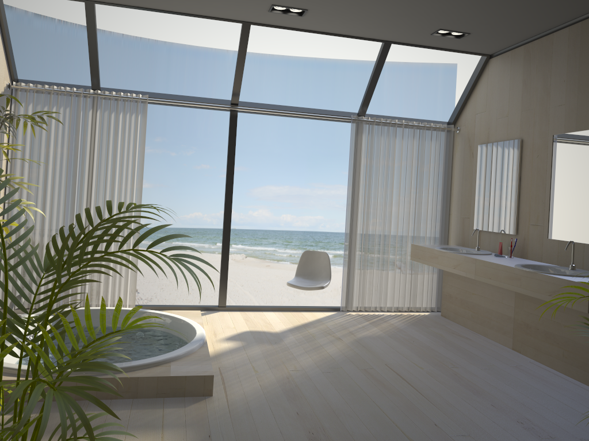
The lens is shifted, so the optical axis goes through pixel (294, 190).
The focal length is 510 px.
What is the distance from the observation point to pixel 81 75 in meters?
13.9

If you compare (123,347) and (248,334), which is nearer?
(123,347)

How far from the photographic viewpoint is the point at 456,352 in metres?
4.19

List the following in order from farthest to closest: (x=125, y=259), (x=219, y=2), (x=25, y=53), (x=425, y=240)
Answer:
(x=25, y=53) > (x=425, y=240) > (x=219, y=2) > (x=125, y=259)

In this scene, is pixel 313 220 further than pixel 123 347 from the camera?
Yes

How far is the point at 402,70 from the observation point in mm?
15652

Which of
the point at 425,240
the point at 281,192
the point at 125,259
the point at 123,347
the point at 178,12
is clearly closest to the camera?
the point at 125,259

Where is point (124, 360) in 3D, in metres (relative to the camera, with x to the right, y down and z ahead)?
(-1.16, 1.17, 3.47)

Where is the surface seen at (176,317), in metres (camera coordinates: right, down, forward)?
(-0.97, 1.05, 4.18)

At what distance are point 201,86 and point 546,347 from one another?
511 inches

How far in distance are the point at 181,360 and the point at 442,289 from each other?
336 centimetres

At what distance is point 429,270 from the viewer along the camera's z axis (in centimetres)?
563

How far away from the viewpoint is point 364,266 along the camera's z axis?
5.45 m

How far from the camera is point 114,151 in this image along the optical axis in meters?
4.86

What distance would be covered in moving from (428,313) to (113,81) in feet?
38.6

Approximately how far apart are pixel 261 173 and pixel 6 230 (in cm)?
1289

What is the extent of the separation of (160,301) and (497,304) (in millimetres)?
12054

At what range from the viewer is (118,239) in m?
4.84

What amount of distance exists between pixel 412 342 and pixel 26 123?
11.3ft

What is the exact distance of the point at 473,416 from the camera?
9.66ft

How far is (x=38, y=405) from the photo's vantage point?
2.75 meters

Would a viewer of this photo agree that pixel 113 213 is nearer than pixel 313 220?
Yes

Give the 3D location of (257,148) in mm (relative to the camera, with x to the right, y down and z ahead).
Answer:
(-1118, -1275, 15588)
